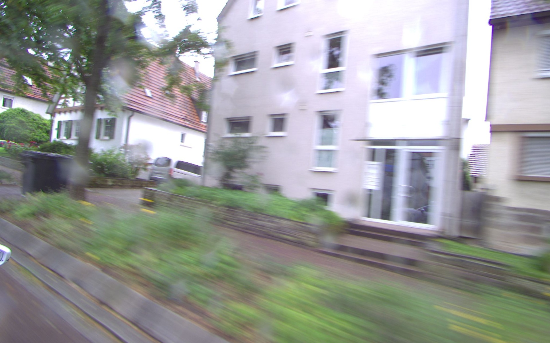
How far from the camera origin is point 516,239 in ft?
23.7

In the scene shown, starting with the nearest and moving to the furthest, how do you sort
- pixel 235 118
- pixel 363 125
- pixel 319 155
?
pixel 363 125
pixel 319 155
pixel 235 118

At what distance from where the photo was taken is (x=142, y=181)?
47.4 ft

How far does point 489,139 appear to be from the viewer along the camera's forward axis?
7649 mm

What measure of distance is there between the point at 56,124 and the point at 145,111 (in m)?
8.86

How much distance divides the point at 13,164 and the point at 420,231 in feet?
68.4

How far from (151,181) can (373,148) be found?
1138 centimetres

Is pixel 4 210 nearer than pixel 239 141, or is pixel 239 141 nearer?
pixel 4 210

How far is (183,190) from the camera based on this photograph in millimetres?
9154

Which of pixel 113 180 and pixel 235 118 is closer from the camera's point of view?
pixel 235 118

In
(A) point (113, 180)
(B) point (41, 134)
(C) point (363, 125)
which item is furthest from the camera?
(B) point (41, 134)

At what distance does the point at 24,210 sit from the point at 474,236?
1049 cm

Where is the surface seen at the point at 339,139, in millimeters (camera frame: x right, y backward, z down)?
(2142, -9645, -1303)

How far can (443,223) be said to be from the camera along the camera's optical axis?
782cm

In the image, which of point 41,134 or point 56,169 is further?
point 41,134

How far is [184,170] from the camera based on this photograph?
1668cm

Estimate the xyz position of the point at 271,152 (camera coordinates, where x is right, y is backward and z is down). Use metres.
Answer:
(-0.16, -11.10, -1.01)

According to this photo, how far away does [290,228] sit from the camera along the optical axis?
21.8 feet

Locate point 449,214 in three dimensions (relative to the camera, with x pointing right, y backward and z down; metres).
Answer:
(4.65, -7.60, 0.91)

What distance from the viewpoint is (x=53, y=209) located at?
543cm

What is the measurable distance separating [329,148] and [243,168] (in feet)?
10.0

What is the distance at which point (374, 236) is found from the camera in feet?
24.4

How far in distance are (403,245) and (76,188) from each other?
818 centimetres
